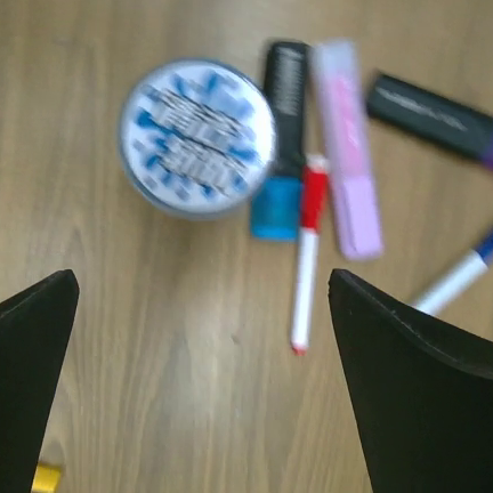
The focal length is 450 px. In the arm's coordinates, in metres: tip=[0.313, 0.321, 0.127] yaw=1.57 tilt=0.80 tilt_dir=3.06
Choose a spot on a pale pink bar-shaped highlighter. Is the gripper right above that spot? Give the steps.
Pale pink bar-shaped highlighter: pixel (333, 59)
Spot straight below the gripper: (193, 242)
Gap right in the picture ~ 0.076 m
Gap up in the picture ~ 0.098 m
Picture right, in the arm's axes = (cos(yaw), sin(yaw)) = (cos(1.57), sin(1.57)) = (0.001, 1.000)
Picture up, in the arm's axes = (-sin(yaw), cos(yaw)) = (-1.000, 0.001)
Move = gap right * picture right + gap up * picture up = 0.076 * (0.001, 1.000) + 0.098 * (-1.000, 0.001) = (-0.098, 0.076) m
New position = tip + move = (0.313, 0.321) + (-0.098, 0.076) = (0.215, 0.397) m
Length of the move = sqrt((-0.098)**2 + 0.076**2) = 0.124 m
Lined up (within 0.02 m)? 0.124 >= 0.02, so no
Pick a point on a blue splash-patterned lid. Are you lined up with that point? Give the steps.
Blue splash-patterned lid: pixel (196, 122)
Spot straight below the gripper: (193, 242)
Gap right in the picture ~ 0.001 m
Gap up in the picture ~ 0.057 m
Picture right, in the arm's axes = (cos(yaw), sin(yaw)) = (cos(1.57), sin(1.57)) = (0.001, 1.000)
Picture up, in the arm's axes = (-sin(yaw), cos(yaw)) = (-1.000, 0.001)
Move = gap right * picture right + gap up * picture up = 0.001 * (0.001, 1.000) + 0.057 * (-1.000, 0.001) = (-0.057, 0.001) m
New position = tip + move = (0.313, 0.321) + (-0.057, 0.001) = (0.256, 0.322) m
Length of the move = sqrt((-0.057)**2 + 0.001**2) = 0.057 m
Lined up (within 0.02 m)? 0.057 >= 0.02, so no
